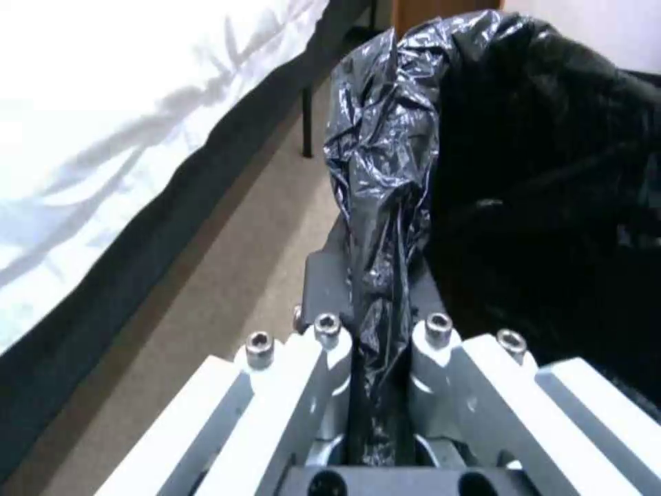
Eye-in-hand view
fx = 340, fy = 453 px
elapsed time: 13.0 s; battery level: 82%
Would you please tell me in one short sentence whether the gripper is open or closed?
The gripper is closed on some black plastic.

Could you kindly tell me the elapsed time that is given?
13.0 s

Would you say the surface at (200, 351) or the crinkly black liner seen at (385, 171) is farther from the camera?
the surface at (200, 351)

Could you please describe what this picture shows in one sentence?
A metal gripper is holding part of a shiny black plastic bag beside what looks like a bed with a white cover, above a brownish floor.

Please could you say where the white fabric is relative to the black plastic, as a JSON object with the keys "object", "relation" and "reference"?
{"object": "white fabric", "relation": "to the left of", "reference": "black plastic"}

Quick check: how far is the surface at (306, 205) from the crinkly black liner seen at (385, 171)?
0.751 meters

